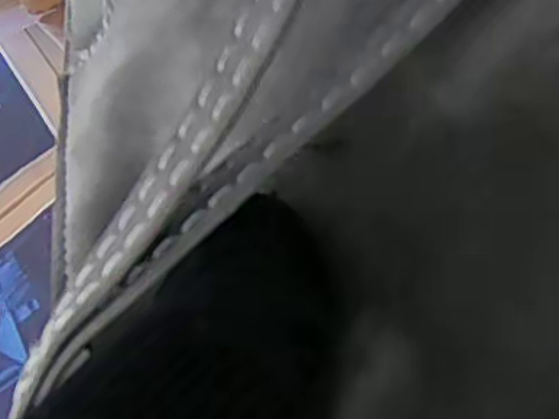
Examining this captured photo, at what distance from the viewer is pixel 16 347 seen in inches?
27.88

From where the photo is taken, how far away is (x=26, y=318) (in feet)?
2.38

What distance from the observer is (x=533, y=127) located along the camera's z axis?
0.382 feet

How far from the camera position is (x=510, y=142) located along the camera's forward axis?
11.7 cm

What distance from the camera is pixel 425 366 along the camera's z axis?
0.11m

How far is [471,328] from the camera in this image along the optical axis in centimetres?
11.2

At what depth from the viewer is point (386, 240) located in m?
0.12
